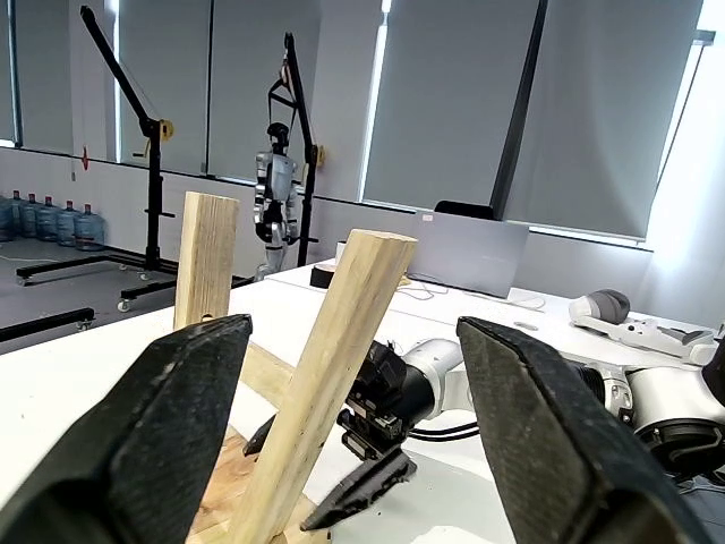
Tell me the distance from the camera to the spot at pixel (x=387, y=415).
252 mm
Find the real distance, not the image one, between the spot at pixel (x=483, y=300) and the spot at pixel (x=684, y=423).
742 mm
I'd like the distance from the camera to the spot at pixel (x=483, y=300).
977 mm
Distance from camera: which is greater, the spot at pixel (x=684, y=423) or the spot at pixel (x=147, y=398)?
the spot at pixel (x=684, y=423)
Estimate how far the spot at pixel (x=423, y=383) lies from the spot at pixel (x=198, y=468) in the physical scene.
228 mm
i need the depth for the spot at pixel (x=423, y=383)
280 mm
